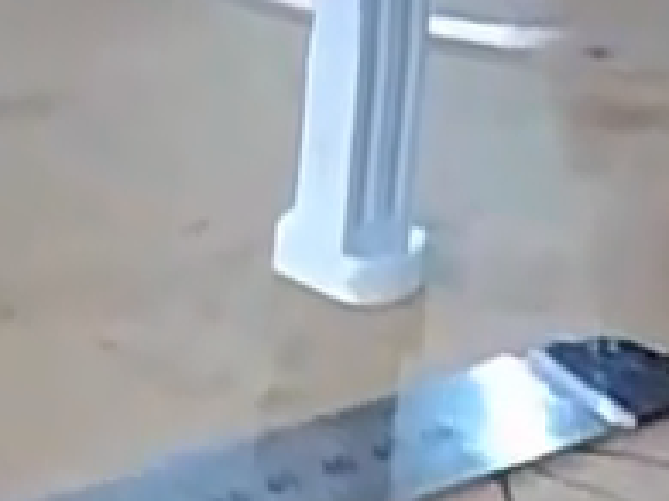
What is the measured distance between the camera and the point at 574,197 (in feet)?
1.442

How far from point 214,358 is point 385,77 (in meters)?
0.061

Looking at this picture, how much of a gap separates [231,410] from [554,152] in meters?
0.147

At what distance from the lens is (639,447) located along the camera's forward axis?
1.113ft

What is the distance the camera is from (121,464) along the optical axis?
1.060 ft

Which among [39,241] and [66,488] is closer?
[66,488]

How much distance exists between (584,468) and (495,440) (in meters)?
0.016

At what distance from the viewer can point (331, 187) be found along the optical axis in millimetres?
376

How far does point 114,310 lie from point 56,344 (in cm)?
1.6

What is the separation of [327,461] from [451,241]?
82 mm

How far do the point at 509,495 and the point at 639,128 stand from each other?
0.544ft

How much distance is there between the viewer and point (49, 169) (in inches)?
16.74

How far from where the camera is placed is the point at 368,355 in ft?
1.185

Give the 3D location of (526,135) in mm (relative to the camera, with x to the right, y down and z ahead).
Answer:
(44, -26, 468)

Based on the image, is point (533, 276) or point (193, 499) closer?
point (193, 499)

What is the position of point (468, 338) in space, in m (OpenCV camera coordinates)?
(0.025, 0.016, 0.375)

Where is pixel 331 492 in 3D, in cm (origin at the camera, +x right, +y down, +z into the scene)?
(0.0, 3.7, 31.9)

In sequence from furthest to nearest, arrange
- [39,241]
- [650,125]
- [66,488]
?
[650,125] → [39,241] → [66,488]

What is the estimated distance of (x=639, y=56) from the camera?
0.520 metres

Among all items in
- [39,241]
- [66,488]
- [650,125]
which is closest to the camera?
[66,488]

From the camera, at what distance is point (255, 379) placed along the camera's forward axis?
0.350 meters

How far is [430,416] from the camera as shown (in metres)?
0.342
